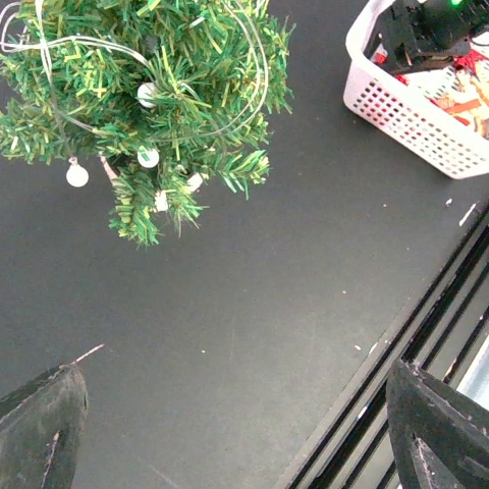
> Please find the distance between the tree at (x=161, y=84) and the gripper's fingertips.
The gap is 187 mm.
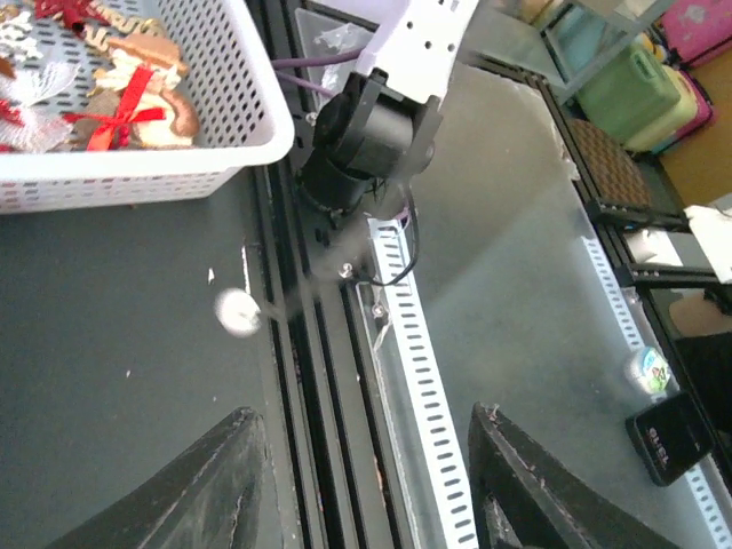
> Please find the distance between the orange ribbon at (x=126, y=117) and the gripper's fingertips.
The gap is 356 mm.
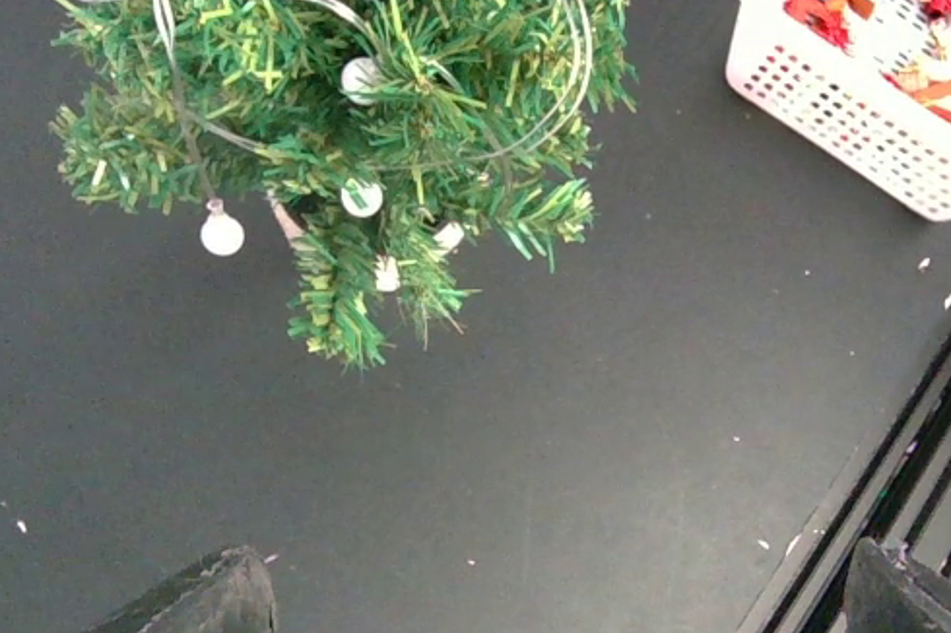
> Please find the distance between the tree and the gripper's fingertips.
The gap is 185 mm.
